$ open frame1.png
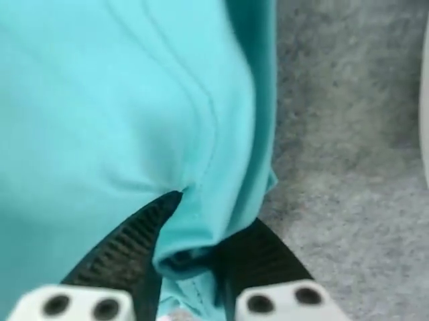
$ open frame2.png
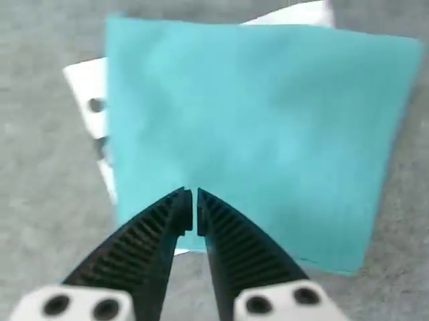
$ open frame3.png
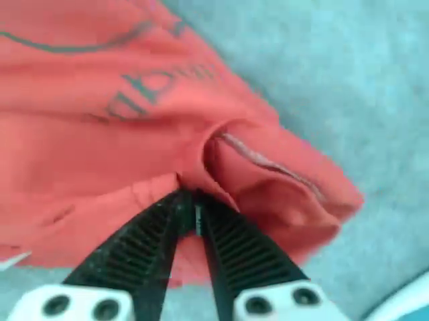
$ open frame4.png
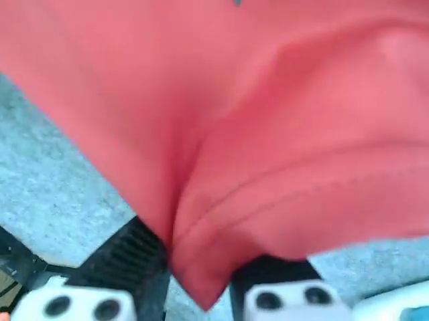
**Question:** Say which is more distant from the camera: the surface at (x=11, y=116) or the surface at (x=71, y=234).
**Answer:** The surface at (x=71, y=234)

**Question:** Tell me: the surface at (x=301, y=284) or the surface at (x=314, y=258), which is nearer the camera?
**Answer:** The surface at (x=301, y=284)

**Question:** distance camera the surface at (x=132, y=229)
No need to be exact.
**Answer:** 10 centimeters

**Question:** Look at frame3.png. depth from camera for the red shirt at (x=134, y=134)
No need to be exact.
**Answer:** 14 centimeters

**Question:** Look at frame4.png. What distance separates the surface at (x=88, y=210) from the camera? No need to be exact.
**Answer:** 18 centimeters

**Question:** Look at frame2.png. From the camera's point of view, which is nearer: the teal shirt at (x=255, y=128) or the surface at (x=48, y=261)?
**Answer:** The teal shirt at (x=255, y=128)

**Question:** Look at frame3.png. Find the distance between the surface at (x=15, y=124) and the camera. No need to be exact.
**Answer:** 14 centimeters

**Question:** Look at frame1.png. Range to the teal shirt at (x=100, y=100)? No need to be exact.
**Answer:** 10 centimeters

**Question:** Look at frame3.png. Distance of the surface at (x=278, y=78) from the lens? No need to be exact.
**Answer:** 13 centimeters

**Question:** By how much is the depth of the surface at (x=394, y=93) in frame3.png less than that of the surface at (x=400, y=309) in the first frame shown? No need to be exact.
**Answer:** 2 centimeters

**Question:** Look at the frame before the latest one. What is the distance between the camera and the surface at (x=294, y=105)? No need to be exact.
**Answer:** 14 centimeters

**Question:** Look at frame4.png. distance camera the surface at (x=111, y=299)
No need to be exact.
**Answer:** 7 centimeters

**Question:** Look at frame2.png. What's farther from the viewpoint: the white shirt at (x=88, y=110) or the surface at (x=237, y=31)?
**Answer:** The white shirt at (x=88, y=110)

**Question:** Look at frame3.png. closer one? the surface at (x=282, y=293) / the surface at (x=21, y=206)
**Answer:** The surface at (x=282, y=293)

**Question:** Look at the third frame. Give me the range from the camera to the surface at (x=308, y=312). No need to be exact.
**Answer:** 7 centimeters

